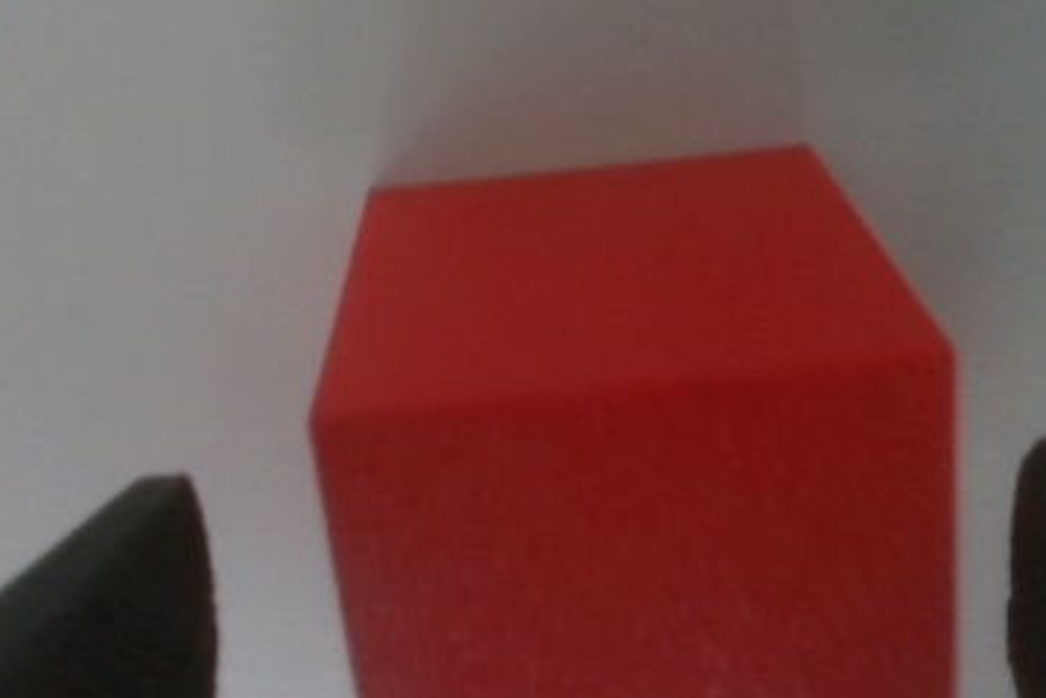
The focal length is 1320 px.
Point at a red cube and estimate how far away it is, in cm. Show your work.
Position in the image: (635, 442)
Opposite edges: (311, 439), (953, 439)
Apparent size = 953 − 311 = 642 px
Real size ≈ 5.2 cm
Depth = focal length × real size / apparent size = 1320 × 5.2 / 642 = 10.7 cm
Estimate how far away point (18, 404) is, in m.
0.15
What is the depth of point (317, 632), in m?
0.17
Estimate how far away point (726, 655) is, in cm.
10.5
